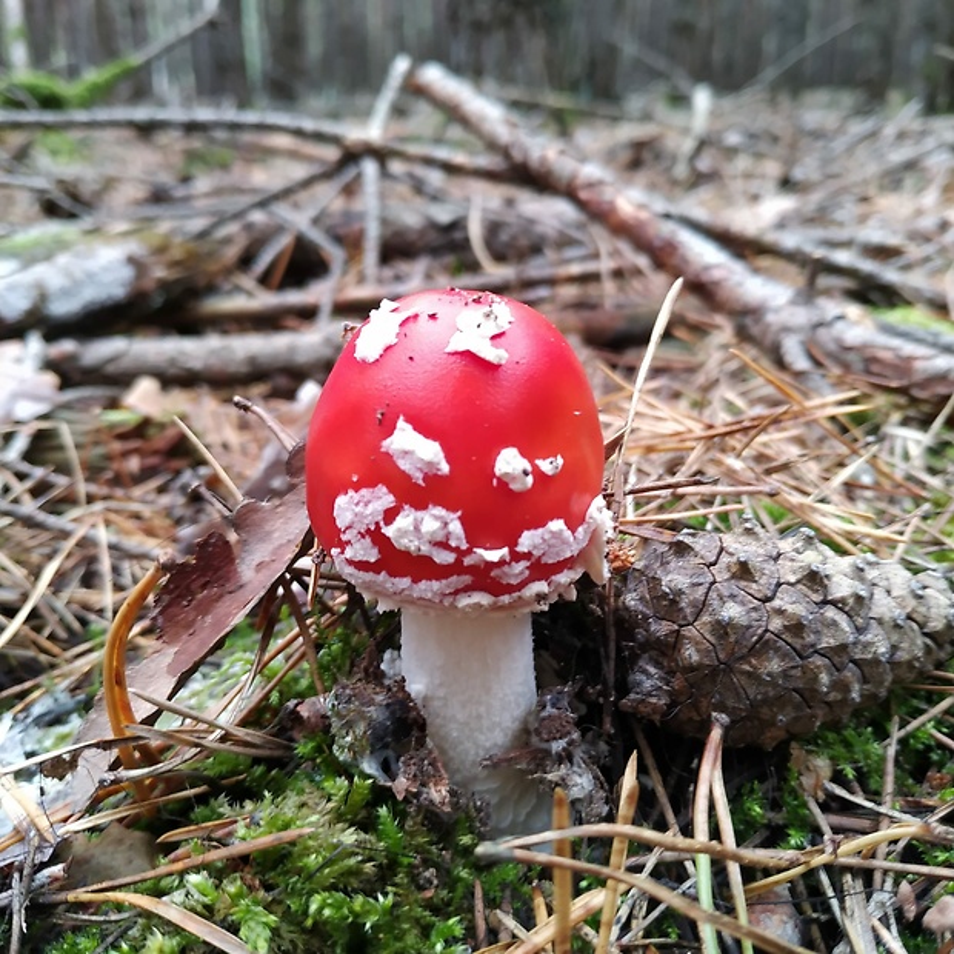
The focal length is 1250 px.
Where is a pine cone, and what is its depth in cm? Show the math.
Position in the image: (773, 633)
Edges: (619, 636), (951, 627)
Apparent span = sqrt((951 - 619)**2 + (636 - 627)**2) = 332 px
Real span ~ 5.0 cm
Distance from the camera = focal length * real span / apparent span = 1250 * 5.0 / 332 = 18.8 cm
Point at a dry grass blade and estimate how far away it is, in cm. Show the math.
Position in the image: (650, 840)
Edges: (477, 847), (923, 831)
Apparent span = sqrt((923 - 477)**2 + (847 - 831)**2) = 446 px
Real span ~ 5.7 cm
Distance from the camera = focal length * real span / apparent span = 1250 * 5.7 / 446 = 16.0 cm
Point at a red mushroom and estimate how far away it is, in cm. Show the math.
Position in the image: (463, 507)
Edges: (445, 290), (500, 830)
Apparent span = sqrt((500 - 445)**2 + (830 - 290)**2) = 543 px
Real span ~ 7.4 cm
Distance from the camera = focal length * real span / apparent span = 1250 * 7.4 / 543 = 17.0 cm
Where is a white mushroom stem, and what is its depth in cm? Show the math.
Position in the image: (477, 702)
Edges: (446, 610), (519, 831)
Apparent span = sqrt((519 - 446)**2 + (831 - 610)**2) = 233 px
Real span ~ 3.5 cm
Distance from the camera = focal length * real span / apparent span = 1250 * 3.5 / 233 = 18.8 cm
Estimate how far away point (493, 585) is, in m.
0.17
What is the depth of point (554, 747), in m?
0.18
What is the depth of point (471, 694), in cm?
18.8
